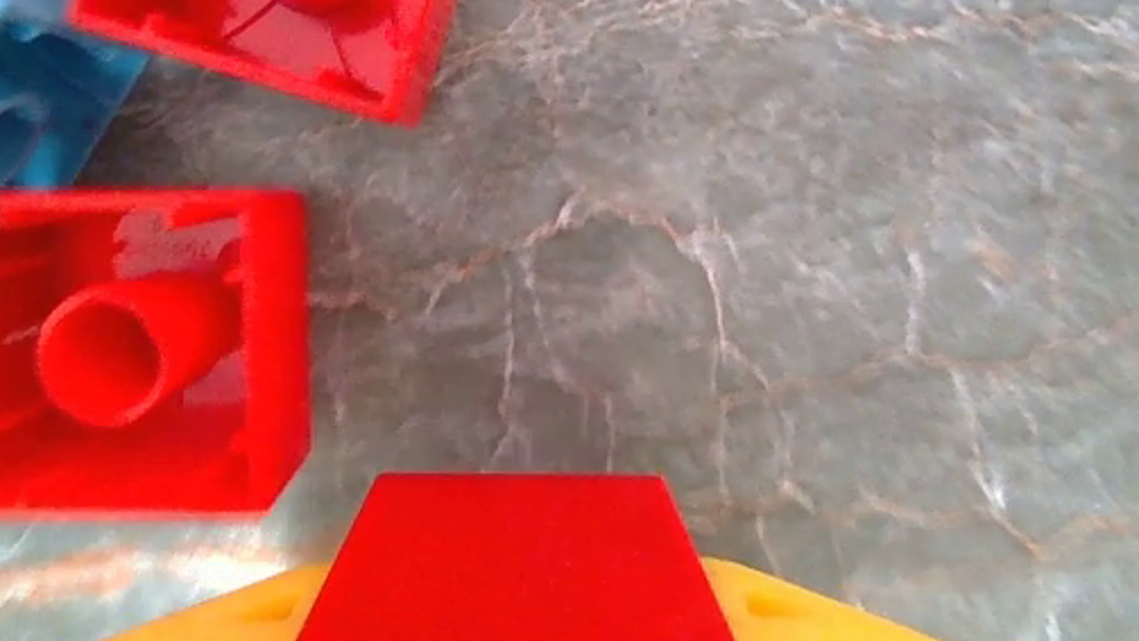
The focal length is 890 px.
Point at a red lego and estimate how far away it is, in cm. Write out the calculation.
Location: (121, 331)
Edge pixels: (114, 190), (120, 512)
Apparent span = √((120 − 114)² + (512 − 190)²) = 322 px
Actual span ≈ 3.1 cm
Depth = focal length × actual span / apparent span = 890 × 3.1 / 322 = 8.6 cm
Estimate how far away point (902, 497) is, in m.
0.110
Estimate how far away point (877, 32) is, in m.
0.103
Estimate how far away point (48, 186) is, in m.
0.100
